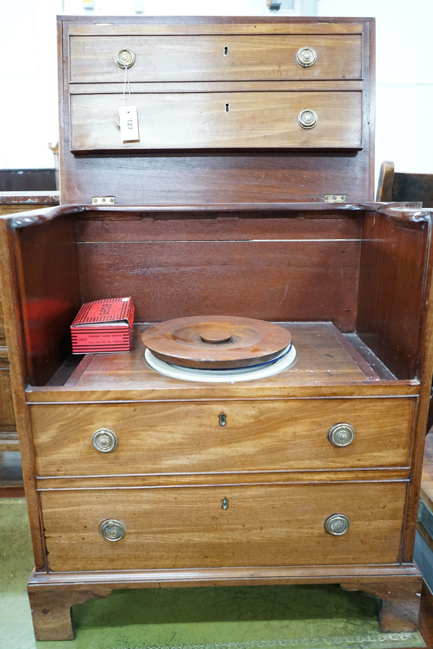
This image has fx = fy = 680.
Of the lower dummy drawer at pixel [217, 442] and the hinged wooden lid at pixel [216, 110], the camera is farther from the hinged wooden lid.
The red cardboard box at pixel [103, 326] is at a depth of 122.4 centimeters.
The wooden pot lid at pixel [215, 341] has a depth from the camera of 116.5 centimeters.
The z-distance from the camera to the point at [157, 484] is 113.5 centimeters.
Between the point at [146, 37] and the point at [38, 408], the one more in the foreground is the point at [38, 408].
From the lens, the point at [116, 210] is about 130.9 centimeters away.
